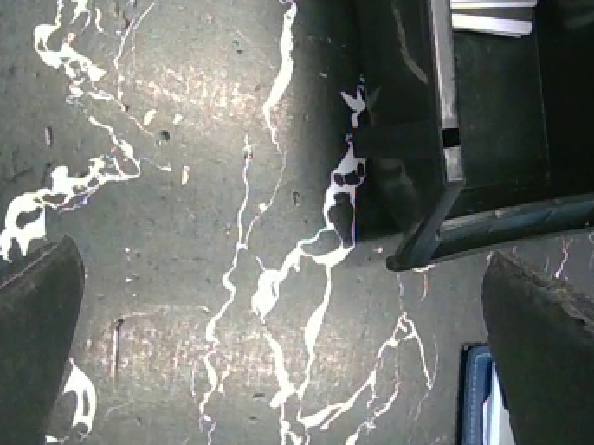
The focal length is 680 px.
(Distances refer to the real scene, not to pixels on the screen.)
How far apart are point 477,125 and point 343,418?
0.154 m

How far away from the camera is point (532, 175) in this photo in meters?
0.345

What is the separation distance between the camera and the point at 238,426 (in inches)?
12.07

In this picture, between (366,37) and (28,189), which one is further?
(366,37)

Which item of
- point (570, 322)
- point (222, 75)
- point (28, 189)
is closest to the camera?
point (570, 322)

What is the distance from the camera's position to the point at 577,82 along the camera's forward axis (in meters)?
0.320

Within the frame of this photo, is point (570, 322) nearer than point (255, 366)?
Yes

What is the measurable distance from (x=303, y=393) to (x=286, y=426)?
0.65 inches

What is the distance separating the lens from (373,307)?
32.3 centimetres

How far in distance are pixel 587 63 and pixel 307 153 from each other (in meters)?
0.138

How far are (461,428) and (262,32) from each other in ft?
0.709

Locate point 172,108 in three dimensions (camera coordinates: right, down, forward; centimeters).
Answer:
(-5.3, -4.8, 28.3)

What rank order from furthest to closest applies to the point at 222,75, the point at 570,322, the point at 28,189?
the point at 222,75, the point at 28,189, the point at 570,322

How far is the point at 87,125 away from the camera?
0.894 feet

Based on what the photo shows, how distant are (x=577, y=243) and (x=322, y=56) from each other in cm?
17.1

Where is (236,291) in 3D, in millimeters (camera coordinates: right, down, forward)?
(-27, 30, 300)

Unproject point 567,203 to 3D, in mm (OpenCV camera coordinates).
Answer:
(120, -9, 302)

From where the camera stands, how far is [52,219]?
27.2 cm

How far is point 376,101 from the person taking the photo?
0.968ft

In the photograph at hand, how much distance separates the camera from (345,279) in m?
0.318

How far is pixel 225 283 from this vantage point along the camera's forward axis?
298 mm

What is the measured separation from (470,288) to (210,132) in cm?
15.1

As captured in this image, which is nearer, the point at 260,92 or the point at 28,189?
the point at 28,189
